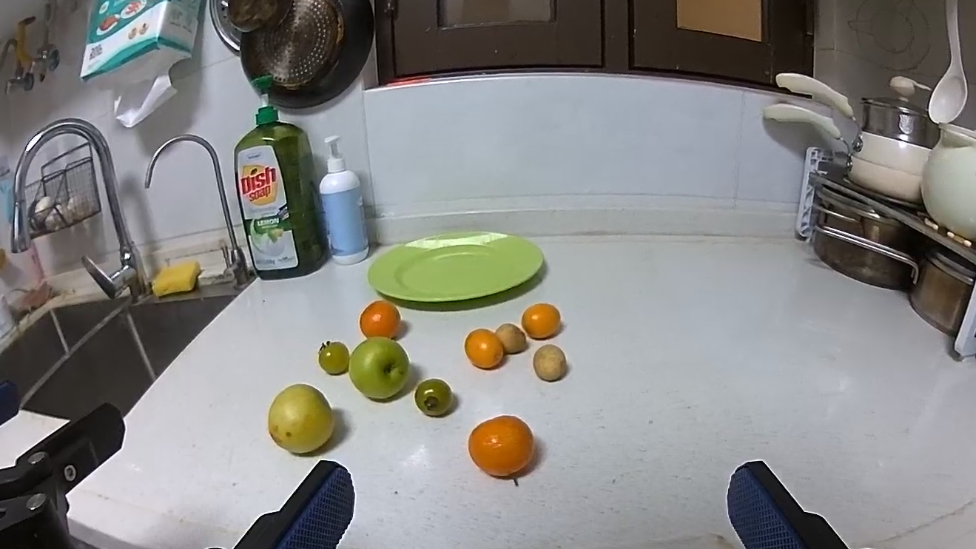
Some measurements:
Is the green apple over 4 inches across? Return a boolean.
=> False
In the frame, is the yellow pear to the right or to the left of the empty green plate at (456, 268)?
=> Left.
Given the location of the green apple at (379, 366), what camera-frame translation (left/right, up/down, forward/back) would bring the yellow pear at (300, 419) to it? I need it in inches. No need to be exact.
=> Right 2 inches, up 1 inch, forward 2 inches.
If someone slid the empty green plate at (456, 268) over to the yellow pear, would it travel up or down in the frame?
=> Down.
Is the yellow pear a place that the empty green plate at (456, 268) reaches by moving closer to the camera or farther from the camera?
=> Closer.
